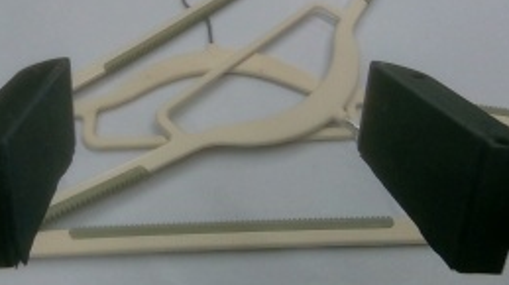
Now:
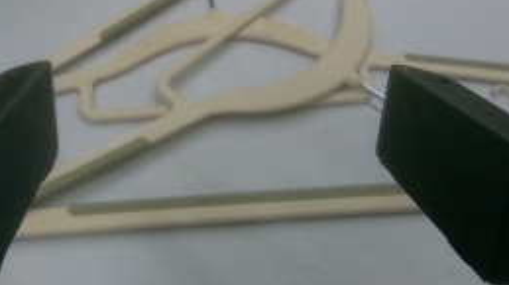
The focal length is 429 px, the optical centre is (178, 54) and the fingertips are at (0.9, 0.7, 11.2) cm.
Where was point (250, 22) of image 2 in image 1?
[246, 58]
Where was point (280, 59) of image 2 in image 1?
[273, 95]
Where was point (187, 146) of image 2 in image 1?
[183, 175]
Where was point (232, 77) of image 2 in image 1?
[228, 110]
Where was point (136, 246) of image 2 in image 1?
[131, 270]
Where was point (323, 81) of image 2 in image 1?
[313, 117]
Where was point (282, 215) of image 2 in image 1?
[269, 244]
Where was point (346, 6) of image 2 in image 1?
[337, 46]
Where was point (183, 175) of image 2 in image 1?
[178, 204]
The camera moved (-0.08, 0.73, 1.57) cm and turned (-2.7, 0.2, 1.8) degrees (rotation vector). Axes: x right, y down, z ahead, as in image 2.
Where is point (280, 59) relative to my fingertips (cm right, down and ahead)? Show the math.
In image 1: (273, 95)
Lens distortion: small, but the point shifts too little to triangulate reliably
Depth by eye: about 24.3 cm
Right of the camera = (x - centre x) * depth / focal length = (280 - 178) * 24.3 / 429 = 5.8 cm
Down from the camera = (y - centre y) * depth / focal length = (59 - 54) * 24.3 / 429 = 0.3 cm
From the fingertips = (right, down, depth) - fingertips = (5.8, 0.3, 24.3) - (0.9, 0.7, 11.2) = (4.9, -0.4, 13.1) cm
Is that point where the fingertips would close? no
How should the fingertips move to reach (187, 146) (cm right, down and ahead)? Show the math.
In image 1: (183, 175)
Lens distortion: small
With the camera's turn undone = (183, 175) rotated by (2.7, -0.2, -1.8) degrees = (185, 153)
Parallax in y = 153 - 146 = 7 px, too small to triangulate
Depth by eye: about 20.9 cm
Right of the camera = (x - centre x) * depth / focal length = (187 - 178) * 20.9 / 429 = 0.4 cm
Down from the camera = (y - centre y) * depth / focal length = (146 - 54) * 20.9 / 429 = 4.5 cm
From the fingertips = (right, down, depth) - fingertips = (0.4, 4.5, 20.9) - (0.9, 0.7, 11.2) = (-0.5, 3.8, 9.7) cm
Is that point where the fingertips would close? no
